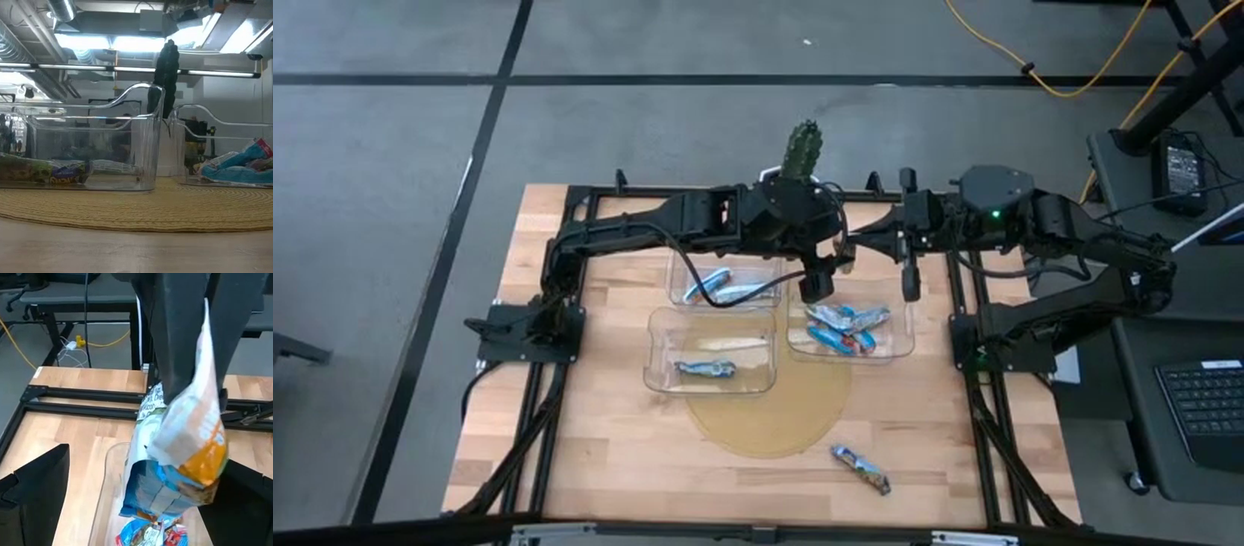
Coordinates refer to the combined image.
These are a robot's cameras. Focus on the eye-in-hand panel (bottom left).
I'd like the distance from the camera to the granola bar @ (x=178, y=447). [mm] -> The granola bar @ (x=178, y=447) sits about 67 mm away.
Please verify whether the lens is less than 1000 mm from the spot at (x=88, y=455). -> Yep.
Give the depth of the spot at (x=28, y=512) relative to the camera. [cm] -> It's roughly 5.8 cm from the lens.
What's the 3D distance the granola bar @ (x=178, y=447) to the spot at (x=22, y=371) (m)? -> About 2.290 m.
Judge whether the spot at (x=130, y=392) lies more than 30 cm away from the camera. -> Yep.
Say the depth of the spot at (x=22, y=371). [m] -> Somewhere near 2.079 m.
